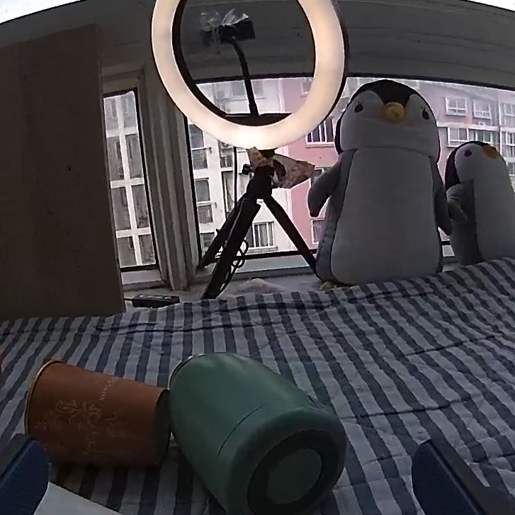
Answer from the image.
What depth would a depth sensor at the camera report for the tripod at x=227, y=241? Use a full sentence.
The z-distance from the camera to the tripod at x=227, y=241 is 53.6cm.

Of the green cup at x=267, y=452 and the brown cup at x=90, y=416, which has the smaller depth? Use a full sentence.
In the comparison between the green cup at x=267, y=452 and the brown cup at x=90, y=416, the closer to the camera is the green cup.

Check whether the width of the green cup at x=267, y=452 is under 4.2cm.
No

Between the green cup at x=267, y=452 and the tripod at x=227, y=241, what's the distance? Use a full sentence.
Measured in 3D, the distance from the green cup at x=267, y=452 to the tripod at x=227, y=241 is 37.4cm.

